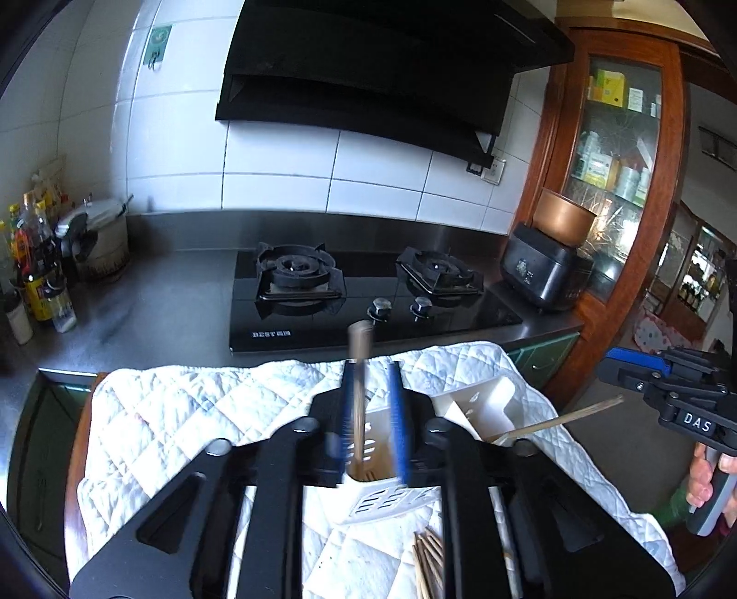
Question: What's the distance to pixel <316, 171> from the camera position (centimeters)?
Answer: Pixel <316, 171> appears at a camera distance of 77.8 cm.

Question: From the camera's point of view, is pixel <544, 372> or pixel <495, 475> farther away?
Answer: From the camera's viewpoint, the farther of pixel <495, 475> and pixel <544, 372> is pixel <544, 372>.

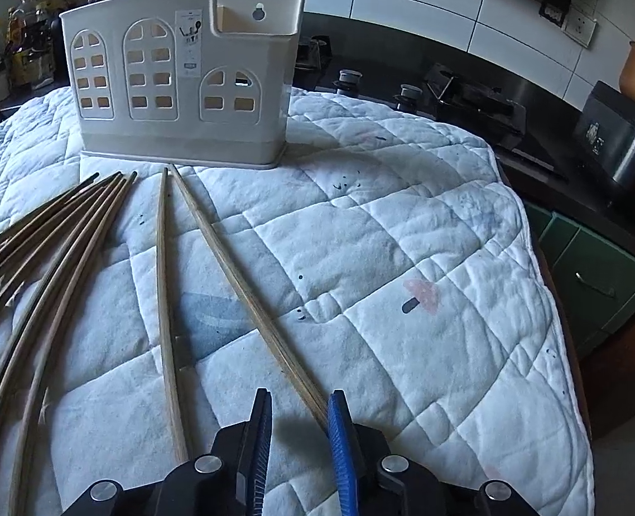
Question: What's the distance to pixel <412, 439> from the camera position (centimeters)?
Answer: Pixel <412, 439> appears at a camera distance of 12.6 cm.

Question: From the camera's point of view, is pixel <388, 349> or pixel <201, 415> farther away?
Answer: From the camera's viewpoint, the farther of pixel <201, 415> and pixel <388, 349> is pixel <388, 349>.

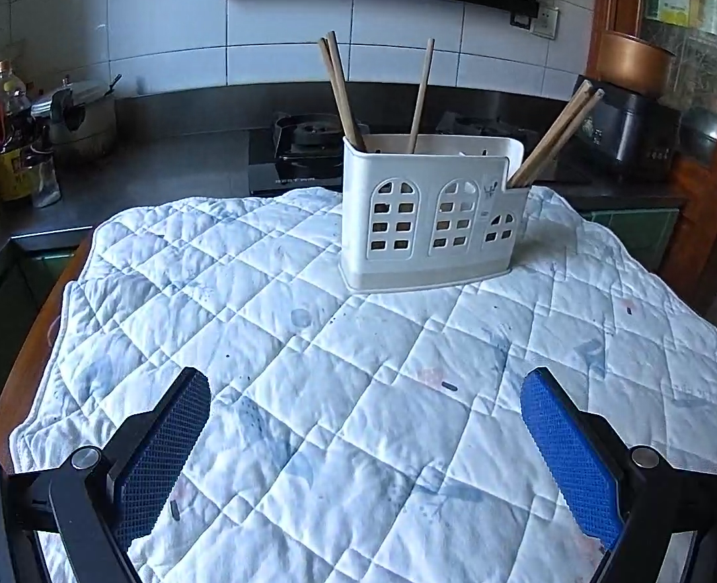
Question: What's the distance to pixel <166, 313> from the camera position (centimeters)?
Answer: Pixel <166, 313> appears at a camera distance of 36.0 cm.

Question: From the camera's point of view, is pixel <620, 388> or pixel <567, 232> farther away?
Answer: From the camera's viewpoint, the farther of pixel <567, 232> and pixel <620, 388> is pixel <567, 232>.

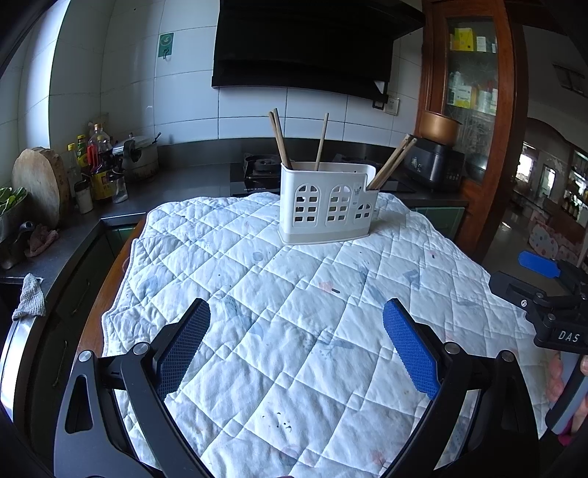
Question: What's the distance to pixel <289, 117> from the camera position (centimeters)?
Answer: Pixel <289, 117> appears at a camera distance of 101.4 cm.

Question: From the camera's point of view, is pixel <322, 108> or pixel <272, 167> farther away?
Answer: From the camera's viewpoint, the farther of pixel <272, 167> and pixel <322, 108> is pixel <322, 108>.

